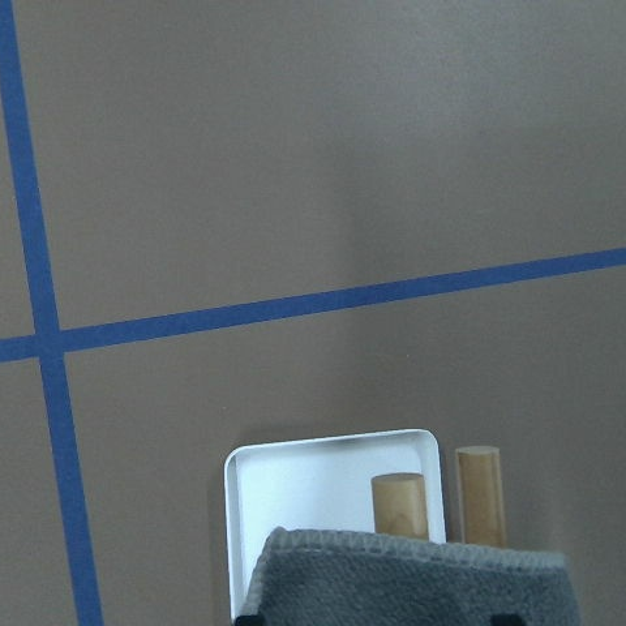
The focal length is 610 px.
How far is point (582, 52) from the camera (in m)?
0.369
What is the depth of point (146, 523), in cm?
27.2
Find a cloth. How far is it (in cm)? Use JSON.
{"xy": [314, 577], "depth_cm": 16.4}
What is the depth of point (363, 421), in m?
0.305
